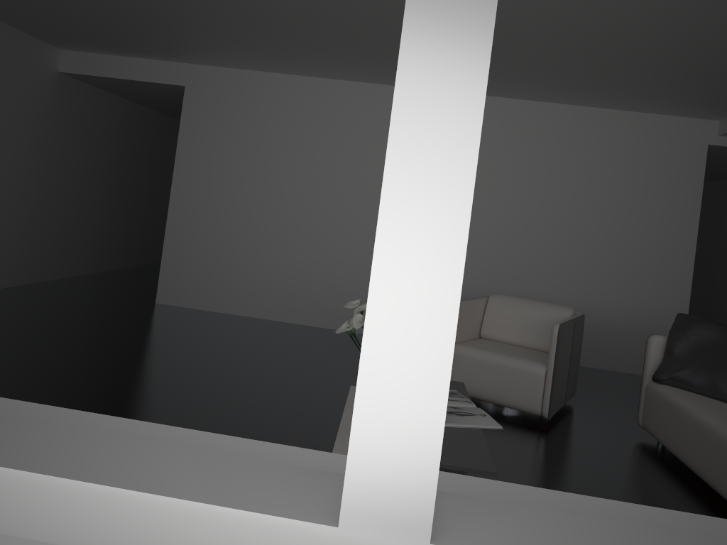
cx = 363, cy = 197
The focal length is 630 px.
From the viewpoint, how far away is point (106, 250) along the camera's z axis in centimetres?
812

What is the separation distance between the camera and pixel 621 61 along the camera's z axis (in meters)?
4.44

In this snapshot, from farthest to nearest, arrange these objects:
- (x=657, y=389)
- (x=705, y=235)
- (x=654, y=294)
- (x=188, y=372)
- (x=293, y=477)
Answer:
1. (x=705, y=235)
2. (x=654, y=294)
3. (x=188, y=372)
4. (x=657, y=389)
5. (x=293, y=477)

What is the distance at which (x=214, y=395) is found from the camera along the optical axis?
3740 mm

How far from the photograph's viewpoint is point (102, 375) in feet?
12.6

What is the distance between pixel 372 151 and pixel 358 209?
1.97 feet

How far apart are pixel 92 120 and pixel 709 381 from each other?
6.73 metres

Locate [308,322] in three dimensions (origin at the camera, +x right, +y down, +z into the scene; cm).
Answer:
(-55, 126, 627)

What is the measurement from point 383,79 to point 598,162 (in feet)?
7.36

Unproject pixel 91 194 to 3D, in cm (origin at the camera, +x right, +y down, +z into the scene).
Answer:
(-330, -3, 758)

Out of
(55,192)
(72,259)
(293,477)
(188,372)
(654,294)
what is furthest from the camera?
(72,259)

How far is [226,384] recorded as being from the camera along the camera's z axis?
3.98m

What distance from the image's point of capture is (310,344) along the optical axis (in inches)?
214

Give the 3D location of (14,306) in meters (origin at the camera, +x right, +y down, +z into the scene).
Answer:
(-3.03, 0.95, 5.42)

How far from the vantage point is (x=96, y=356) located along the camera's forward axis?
167 inches

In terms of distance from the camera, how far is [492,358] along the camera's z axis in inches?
163

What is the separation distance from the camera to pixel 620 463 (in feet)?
11.4

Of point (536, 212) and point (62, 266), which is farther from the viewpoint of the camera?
point (62, 266)

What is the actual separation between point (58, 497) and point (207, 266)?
5986 mm

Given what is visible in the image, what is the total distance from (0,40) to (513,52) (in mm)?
4567

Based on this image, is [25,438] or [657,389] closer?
[25,438]

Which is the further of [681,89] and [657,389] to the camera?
[681,89]

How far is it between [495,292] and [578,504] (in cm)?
544
